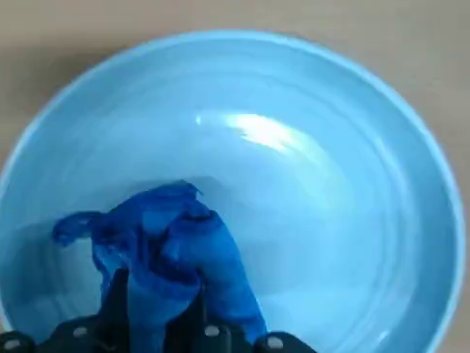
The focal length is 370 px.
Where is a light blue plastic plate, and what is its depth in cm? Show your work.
Position in the image: (327, 179)
Edges: (8, 161), (463, 237)
Apparent size = √((463 − 8)² + (237 − 161)²) = 461 px
Physical size ≈ 18.2 cm
Distance = focal length × physical size / apparent size = 370 × 18.2 / 461 = 14.6 cm
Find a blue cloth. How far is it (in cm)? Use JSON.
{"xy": [175, 245], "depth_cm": 13.5}
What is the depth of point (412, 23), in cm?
15.2
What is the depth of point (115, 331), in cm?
10.4
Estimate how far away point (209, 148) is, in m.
0.161
